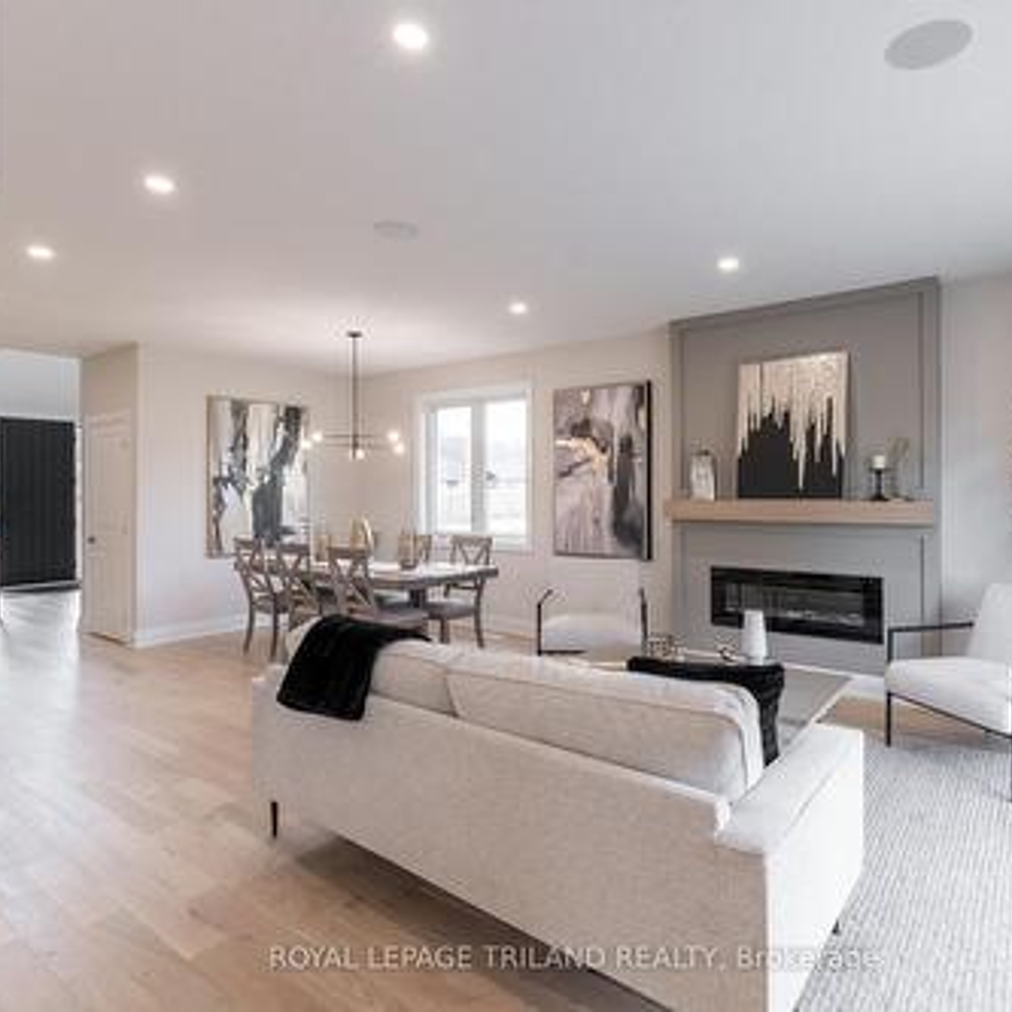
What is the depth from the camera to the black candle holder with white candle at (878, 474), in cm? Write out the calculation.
Edge pixels: (879, 453), (878, 501)
True span parallel to the image plane ≈ 30.6 cm
Apparent span = √((879 − 878)² + (501 − 453)²) = 48 px
Focal length ≈ 680 px
Distance = focal length × true span / apparent span = 680 × 30.6 / 48 = 433.5 cm
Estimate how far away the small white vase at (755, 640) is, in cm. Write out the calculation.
Edge pixels: (752, 608), (754, 664)
True span parallel to the image plane ≈ 25.0 cm
Apparent span = √((754 − 752)² + (664 − 608)²) = 56 px
Distance = focal length × true span / apparent span = 680 × 25.0 / 56 = 303.6 cm
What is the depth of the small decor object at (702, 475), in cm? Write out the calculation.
Edge pixels: (702, 449), (702, 501)
True span parallel to the image plane ≈ 37.6 cm
Apparent span = 501 − 449 = 52 px
Distance = focal length × true span / apparent span = 680 × 37.6 / 52 = 491.7 cm
